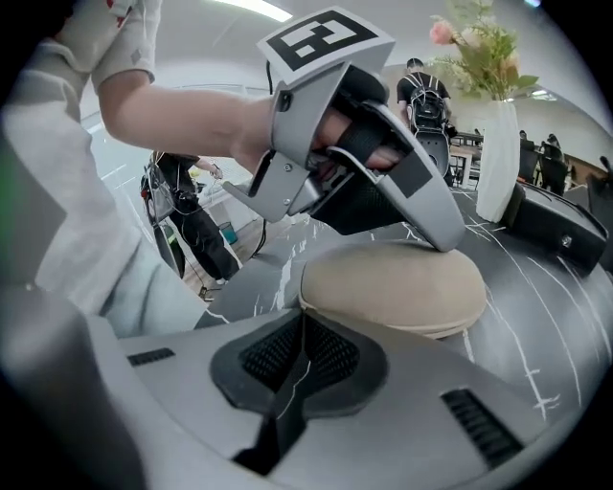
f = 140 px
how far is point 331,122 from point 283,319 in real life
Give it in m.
0.129 metres

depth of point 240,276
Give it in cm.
20.6 centimetres

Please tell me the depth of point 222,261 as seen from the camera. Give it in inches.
40.5 inches

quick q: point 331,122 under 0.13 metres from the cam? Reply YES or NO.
YES

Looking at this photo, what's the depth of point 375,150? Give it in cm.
8.3 centimetres

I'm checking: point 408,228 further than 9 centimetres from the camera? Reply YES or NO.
YES

